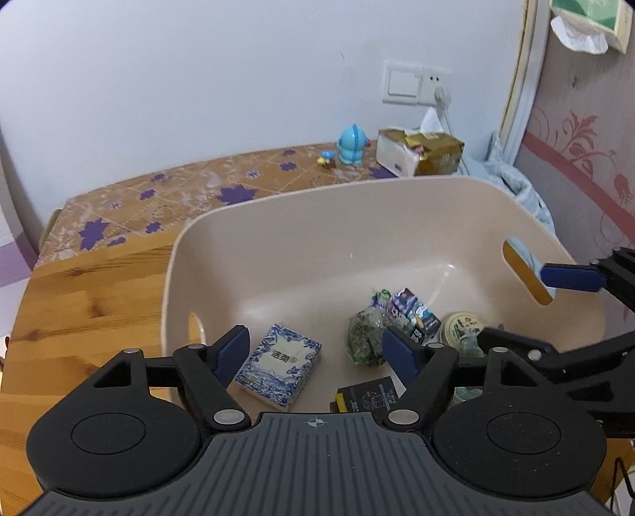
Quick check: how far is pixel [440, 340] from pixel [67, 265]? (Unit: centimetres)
49.7 centimetres
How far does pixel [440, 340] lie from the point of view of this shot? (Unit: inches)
10.3 inches
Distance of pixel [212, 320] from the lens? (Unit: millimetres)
230 millimetres
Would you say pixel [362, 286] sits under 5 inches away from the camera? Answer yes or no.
No
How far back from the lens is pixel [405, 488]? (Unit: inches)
1.5 inches
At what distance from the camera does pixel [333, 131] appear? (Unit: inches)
21.8 inches
